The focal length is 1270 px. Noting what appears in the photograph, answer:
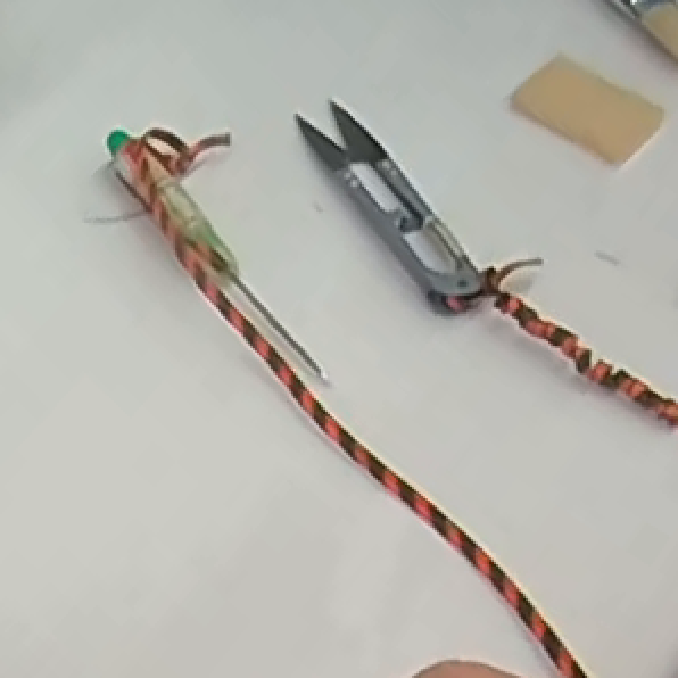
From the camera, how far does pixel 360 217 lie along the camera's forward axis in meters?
0.413

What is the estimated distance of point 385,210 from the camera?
0.411m

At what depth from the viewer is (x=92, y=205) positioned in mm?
413

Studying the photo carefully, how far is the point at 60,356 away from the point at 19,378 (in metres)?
0.016

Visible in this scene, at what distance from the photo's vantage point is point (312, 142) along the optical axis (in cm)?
43.9

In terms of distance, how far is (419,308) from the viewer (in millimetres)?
393

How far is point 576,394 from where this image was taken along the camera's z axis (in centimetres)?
37.6

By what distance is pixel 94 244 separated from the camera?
15.64 inches

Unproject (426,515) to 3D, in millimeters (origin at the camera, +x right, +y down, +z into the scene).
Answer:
(24, 48, 344)

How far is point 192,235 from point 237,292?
0.027m

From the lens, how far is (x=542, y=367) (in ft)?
1.247

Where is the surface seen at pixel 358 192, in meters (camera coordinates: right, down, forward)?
(0.006, -0.048, 0.419)

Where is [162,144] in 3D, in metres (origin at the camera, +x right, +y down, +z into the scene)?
(-0.059, -0.065, 0.424)

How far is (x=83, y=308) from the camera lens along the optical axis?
0.391m
